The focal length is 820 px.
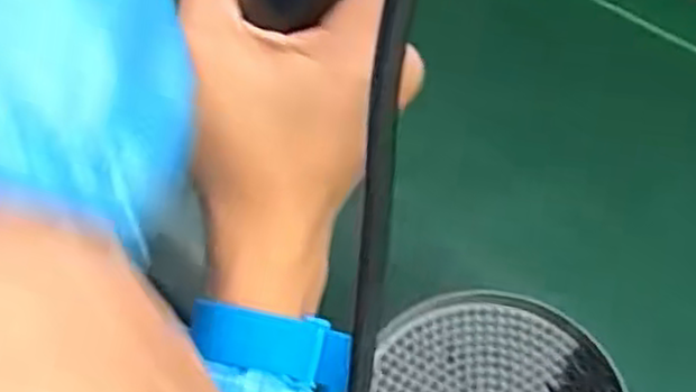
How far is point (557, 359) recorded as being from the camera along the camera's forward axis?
336 mm

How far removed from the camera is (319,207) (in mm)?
261

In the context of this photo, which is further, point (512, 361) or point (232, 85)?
point (512, 361)

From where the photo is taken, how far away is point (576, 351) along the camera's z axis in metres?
0.336

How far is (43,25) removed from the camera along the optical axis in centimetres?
16.5

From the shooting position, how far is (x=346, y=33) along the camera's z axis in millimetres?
252

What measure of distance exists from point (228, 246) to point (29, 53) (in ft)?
0.363

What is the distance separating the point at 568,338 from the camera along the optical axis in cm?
33.9

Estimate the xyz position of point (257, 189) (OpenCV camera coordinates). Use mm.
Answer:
(-27, -2, 257)

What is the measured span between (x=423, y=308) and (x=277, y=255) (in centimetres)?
10.3

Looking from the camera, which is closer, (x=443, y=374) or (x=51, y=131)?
(x=51, y=131)

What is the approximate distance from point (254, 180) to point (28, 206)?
0.361 feet

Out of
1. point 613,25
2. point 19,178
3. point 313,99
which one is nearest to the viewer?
point 19,178

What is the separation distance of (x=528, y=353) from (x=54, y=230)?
23.5 centimetres

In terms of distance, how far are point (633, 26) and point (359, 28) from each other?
0.831ft

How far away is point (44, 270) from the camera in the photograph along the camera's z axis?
0.477 feet

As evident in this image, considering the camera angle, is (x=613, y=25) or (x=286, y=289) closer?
(x=286, y=289)

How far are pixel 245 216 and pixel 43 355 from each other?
5.11 inches

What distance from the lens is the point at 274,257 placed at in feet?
0.865

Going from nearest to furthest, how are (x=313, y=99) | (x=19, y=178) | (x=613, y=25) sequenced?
(x=19, y=178)
(x=313, y=99)
(x=613, y=25)

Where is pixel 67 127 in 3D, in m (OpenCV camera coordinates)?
(-0.052, -0.012, 0.160)

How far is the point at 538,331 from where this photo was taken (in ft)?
1.122

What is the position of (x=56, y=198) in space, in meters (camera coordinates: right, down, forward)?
(-0.053, 0.001, 0.155)
